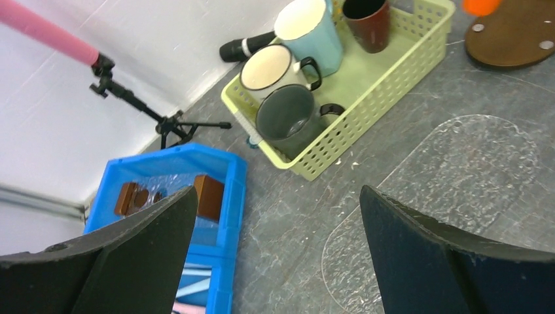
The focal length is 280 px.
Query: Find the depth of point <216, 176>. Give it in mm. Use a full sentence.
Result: The distance between the camera and point <216, 176> comes out to 466 millimetres.
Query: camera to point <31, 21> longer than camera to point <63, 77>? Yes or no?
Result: No
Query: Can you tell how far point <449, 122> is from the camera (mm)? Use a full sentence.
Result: In camera coordinates, point <449, 122> has a depth of 365 millimetres.
